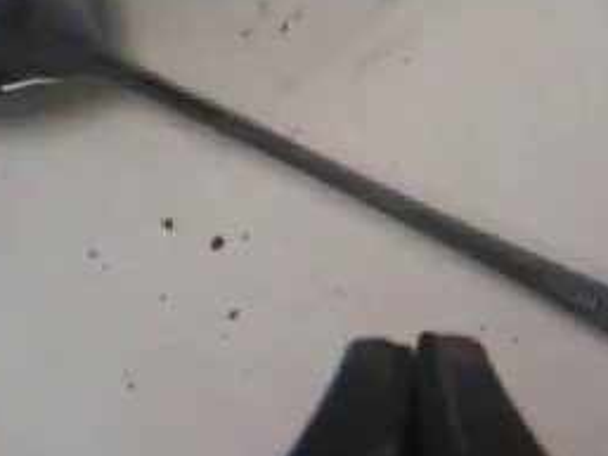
### Estimate the real-world distance between the surface at 505,400 and the surface at 36,388. Answer in mm. A rough figure will do. Say it as you would aloud.
one hundred twenty-three millimetres

### What's the straight distance from the surface at 493,140 over to the surface at 419,192, in mm? A rough figure will do. Say it as you would aloud.
sixteen millimetres

### Calculate the distance from the surface at 490,239 to the surface at 471,268. Answer in mm. A rough figure will do. Say it as you would aloud.
seven millimetres

### Is it the surface at 505,400 or the surface at 493,140 that's farther from the camera?
the surface at 493,140

